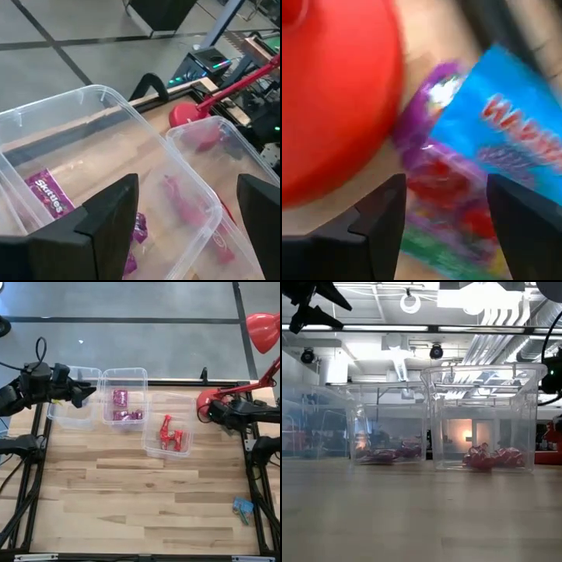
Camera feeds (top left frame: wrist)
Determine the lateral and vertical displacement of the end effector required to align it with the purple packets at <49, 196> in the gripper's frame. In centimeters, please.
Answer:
left by 19.5; down by 15.5
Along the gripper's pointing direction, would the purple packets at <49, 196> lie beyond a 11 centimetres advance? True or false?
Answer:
true
